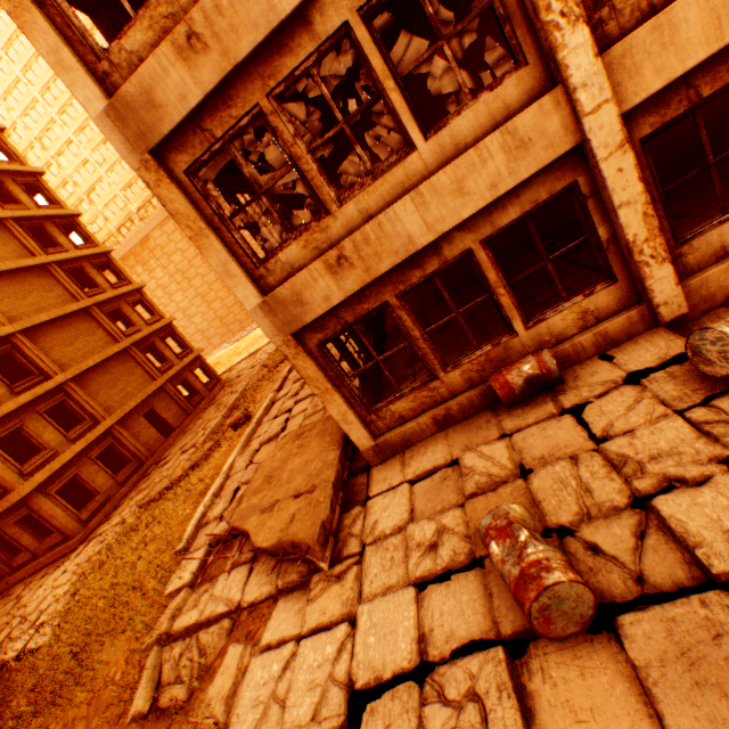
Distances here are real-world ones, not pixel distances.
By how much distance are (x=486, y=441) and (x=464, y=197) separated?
11.1 ft

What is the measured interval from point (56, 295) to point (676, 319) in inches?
1079

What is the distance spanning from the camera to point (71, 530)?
15.9 meters

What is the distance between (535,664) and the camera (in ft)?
9.61

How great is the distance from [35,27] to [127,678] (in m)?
9.59

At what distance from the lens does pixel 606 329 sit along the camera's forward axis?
5.34m

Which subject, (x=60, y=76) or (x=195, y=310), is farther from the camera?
(x=195, y=310)

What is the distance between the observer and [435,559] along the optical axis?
4.17 metres

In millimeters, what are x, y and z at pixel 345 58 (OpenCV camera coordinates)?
(-353, -5746, 6848)

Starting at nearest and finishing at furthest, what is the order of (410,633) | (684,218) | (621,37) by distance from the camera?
(410,633) < (621,37) < (684,218)

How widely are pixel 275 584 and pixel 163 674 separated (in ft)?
7.85

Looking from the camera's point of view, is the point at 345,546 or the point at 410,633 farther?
the point at 345,546

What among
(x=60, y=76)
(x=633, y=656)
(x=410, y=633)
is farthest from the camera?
(x=60, y=76)

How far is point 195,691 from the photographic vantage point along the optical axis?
5340 millimetres

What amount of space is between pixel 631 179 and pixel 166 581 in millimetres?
10790

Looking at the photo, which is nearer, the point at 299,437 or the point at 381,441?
the point at 381,441

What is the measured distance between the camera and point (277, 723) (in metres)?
3.78

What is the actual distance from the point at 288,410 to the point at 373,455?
622cm

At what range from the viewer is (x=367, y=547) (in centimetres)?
507

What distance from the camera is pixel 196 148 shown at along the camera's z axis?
15.9 feet

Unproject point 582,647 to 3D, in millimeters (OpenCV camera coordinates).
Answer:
(1704, 2211, 2848)

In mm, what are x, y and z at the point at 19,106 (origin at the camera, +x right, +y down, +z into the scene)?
(-49570, -37116, 52438)

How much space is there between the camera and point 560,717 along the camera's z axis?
8.55ft
